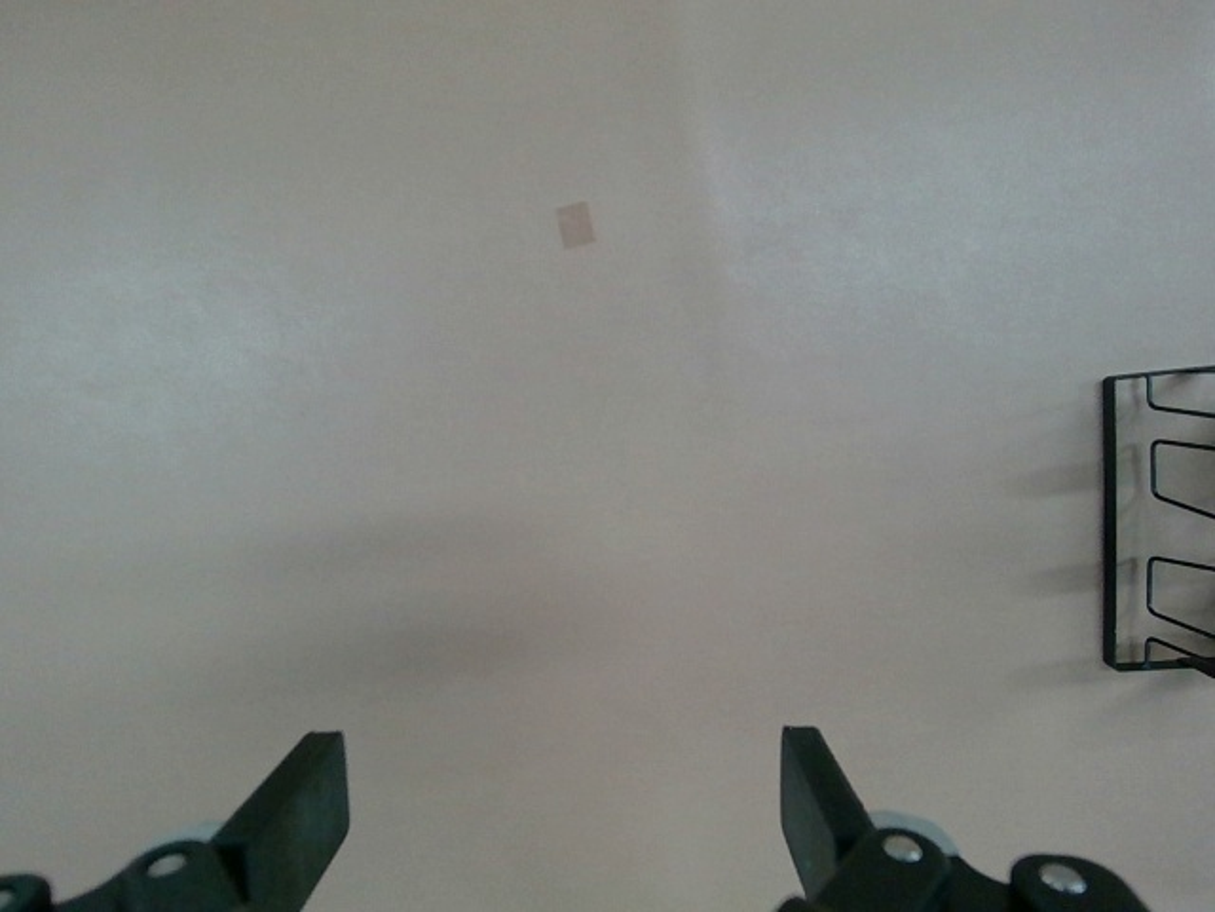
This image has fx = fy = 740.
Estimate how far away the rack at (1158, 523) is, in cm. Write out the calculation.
Actual size ≈ 22.7 cm
Edge pixels: (1158, 371), (1158, 667)
Apparent size = 667 - 371 = 296 px
Distance = focal length · actual size / apparent size = 740 · 22.7 / 296 = 56.8 cm
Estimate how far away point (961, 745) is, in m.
0.58
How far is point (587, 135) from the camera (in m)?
0.53
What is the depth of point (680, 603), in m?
0.57
